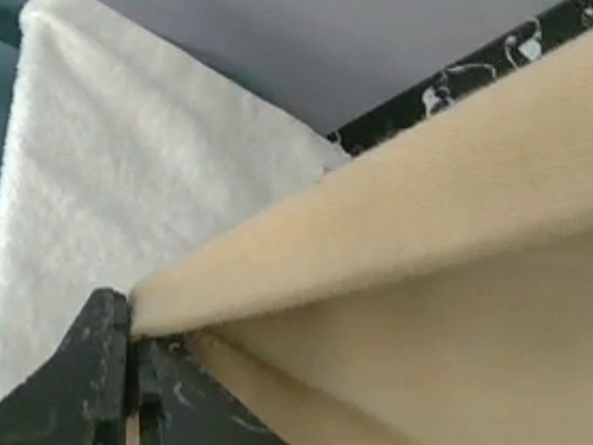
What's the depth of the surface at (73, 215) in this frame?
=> 37.9 cm
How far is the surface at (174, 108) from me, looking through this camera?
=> 48.7 cm
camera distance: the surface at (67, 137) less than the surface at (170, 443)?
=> No
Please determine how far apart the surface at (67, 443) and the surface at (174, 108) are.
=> 42.1 cm
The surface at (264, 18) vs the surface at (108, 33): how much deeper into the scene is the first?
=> 13.5 cm
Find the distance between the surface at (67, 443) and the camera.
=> 7.8 cm
